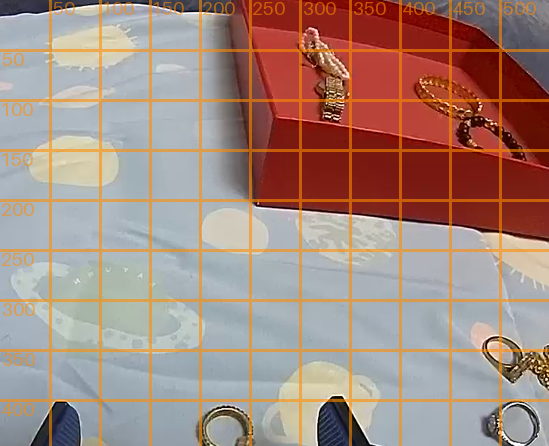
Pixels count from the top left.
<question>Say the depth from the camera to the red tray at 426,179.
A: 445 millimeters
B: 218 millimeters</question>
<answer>B</answer>
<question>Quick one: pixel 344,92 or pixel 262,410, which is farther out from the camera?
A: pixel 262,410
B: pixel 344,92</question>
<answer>B</answer>
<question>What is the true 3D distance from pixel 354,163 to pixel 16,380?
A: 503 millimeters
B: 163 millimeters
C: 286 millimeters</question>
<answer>B</answer>
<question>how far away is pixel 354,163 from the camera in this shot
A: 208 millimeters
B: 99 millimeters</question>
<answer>A</answer>
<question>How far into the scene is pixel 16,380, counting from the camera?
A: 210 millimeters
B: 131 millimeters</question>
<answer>B</answer>
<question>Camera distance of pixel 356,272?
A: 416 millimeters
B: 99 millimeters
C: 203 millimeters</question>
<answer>C</answer>
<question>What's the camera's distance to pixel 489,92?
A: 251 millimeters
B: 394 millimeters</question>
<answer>B</answer>
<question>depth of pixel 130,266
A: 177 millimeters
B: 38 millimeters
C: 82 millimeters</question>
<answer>A</answer>
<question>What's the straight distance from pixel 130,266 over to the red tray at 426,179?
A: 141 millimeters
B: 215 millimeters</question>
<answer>A</answer>
